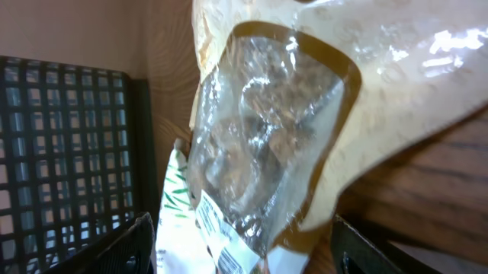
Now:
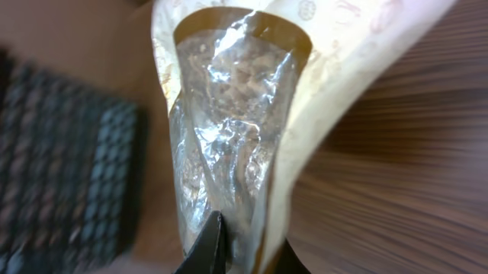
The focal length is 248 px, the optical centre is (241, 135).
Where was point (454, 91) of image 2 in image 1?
out of view
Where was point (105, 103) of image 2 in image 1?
[83, 82]
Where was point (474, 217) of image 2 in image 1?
out of view
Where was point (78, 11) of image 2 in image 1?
out of view
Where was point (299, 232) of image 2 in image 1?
out of view
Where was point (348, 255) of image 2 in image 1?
out of view
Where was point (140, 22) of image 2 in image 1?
out of view
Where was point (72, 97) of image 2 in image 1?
[36, 85]
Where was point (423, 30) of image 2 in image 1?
out of view
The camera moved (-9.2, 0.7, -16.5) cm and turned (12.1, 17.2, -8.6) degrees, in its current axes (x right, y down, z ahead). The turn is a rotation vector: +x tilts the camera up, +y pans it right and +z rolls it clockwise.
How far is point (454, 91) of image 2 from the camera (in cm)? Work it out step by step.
Same point in image 1: out of view, so can't triangulate
Depth by eye ≈ 20.2 cm
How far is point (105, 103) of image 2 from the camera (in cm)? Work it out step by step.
Same point in image 1: (83, 82)
Lens distortion: small
Corrected for the turn = (83, 82) rotated by (-12.1, -17.2, 8.6) degrees = (-31, 93)
Parallax in x = -31 − 105 = -136 px
Pixels from centre = -31 − 241 = -272 px
Depth = (focal length × move right − pixels from centre × move ahead) ÷ parallax = (248 × (-9.2) − (-272) × (-16.5)) ÷ (-136) = (-2281.6 − 4488) ÷ (-136) = -6769.6 ÷ (-136) = 49.8 cm
